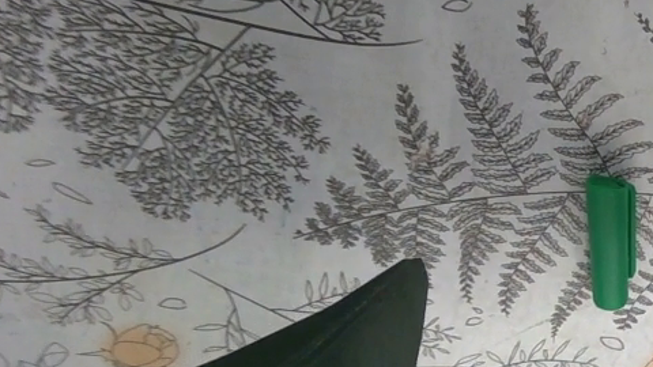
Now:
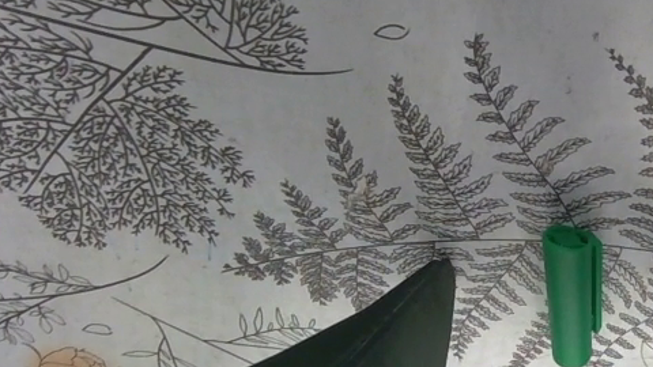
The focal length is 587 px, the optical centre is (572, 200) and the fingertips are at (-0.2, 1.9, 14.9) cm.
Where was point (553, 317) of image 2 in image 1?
[593, 267]
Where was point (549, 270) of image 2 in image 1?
[588, 220]
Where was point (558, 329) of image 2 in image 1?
[598, 279]
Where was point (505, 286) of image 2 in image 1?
[549, 238]
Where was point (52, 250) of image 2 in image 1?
[140, 225]
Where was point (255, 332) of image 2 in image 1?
[319, 298]
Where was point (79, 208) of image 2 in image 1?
[169, 181]
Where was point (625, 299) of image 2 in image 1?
out of view
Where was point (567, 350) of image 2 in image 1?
[606, 299]
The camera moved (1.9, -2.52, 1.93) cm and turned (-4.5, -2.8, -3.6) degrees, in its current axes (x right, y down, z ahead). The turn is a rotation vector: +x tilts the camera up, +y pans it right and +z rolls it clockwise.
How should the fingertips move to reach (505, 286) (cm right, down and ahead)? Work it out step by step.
Same point in image 1: (549, 238)
Lens distortion: small
Corrected for the turn = (549, 238) rotated by (4.5, 2.8, 3.6) degrees = (577, 191)
Disparity in y = 191 - 286 = -95 px
Pixels from centre = 191 - 200 = -9 px
Depth = (focal length * move down - pixels from centre * move ahead) / disparity = (587 * (-2.52) - (-9) * 1.93) / (-95) = (-1479.24 - (-17.37)) / (-95) = -1461.87 / (-95) = 15.4 cm
Right of the camera = (x - centre x) * depth / focal length = (505 - 572) * 15.4 / 587 = -1.8 cm
Down from the camera = (y - centre y) * depth / focal length = (286 - 200) * 15.4 / 587 = 2.3 cm
Offset = (right, down, depth) - fingertips = (-1.8, 2.3, 15.4) - (-0.2, 1.9, 14.9) = (-1.6, 0.4, 0.5) cm
Would closing now pinch that exact spot? yes
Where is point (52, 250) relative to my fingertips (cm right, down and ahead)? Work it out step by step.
Same point in image 1: (140, 225)
Lens distortion: small
Corrected for the turn = (140, 225) rotated by (4.5, 2.8, 3.6) degrees = (183, 153)
Disparity in x = 183 - 52 = 131 px
Pixels from centre = 183 - 572 = -389 px
Depth = (focal length * move right - pixels from centre * move ahead) / disparity = (587 * 1.9 - (-389) * 1.93) / 131 = (1115.3 - (-750.77)) / 131 = 1866.07 / 131 = 14.2 cm
Right of the camera: about -12.8 cm
Down from the camera: about 1.2 cm
Offset = (right, down, depth) - fingertips = (-12.8, 1.2, 14.2) - (-0.2, 1.9, 14.9) = (-12.6, -0.7, -0.7) cm
Would closing now pinch that exact spot? no
